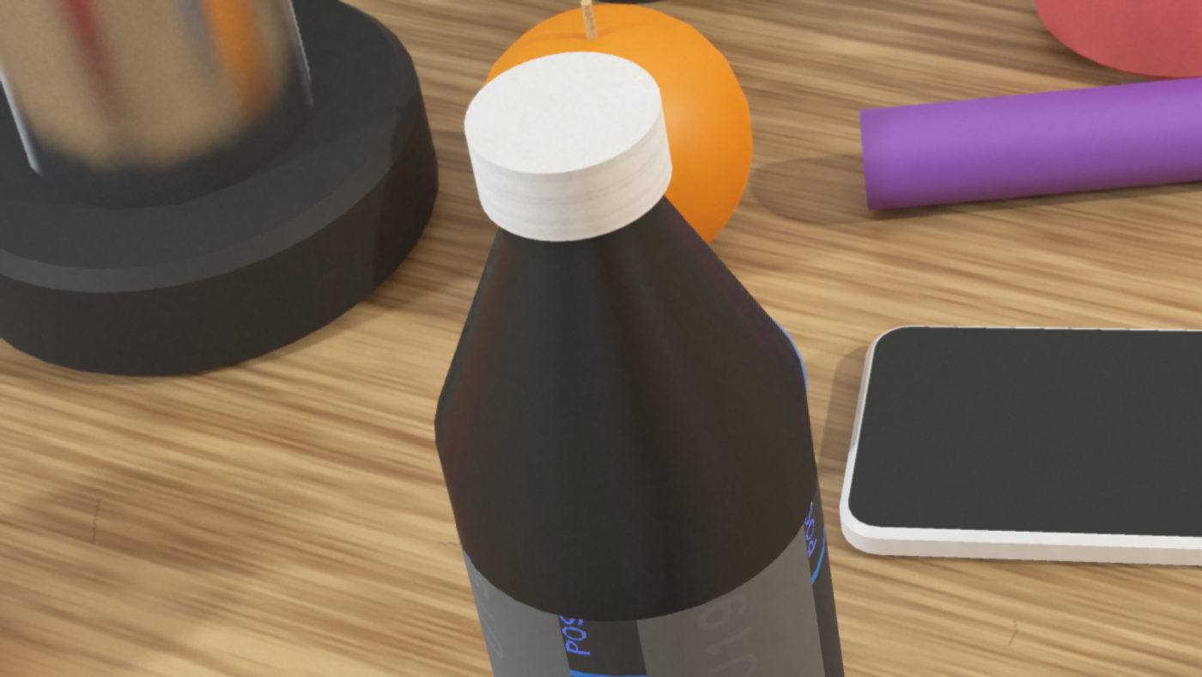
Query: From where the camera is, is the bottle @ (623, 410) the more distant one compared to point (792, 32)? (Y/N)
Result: N
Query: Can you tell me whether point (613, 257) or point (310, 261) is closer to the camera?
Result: Looks like point (613, 257).
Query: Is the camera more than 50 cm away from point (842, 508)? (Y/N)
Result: Y
